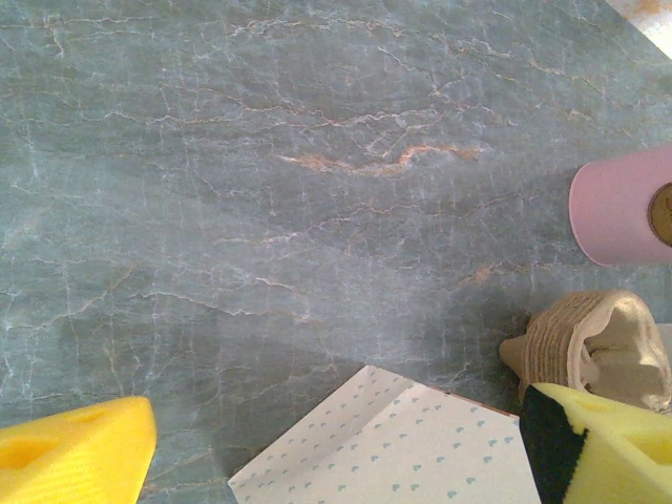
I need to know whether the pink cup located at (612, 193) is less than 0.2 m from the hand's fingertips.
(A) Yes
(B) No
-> (B)
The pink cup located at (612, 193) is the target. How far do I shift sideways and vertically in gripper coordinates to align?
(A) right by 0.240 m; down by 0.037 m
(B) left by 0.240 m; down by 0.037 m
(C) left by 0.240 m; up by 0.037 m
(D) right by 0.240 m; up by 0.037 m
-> (A)
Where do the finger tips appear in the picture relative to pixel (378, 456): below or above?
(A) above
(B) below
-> (A)
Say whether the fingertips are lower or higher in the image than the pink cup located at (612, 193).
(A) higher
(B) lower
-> (B)
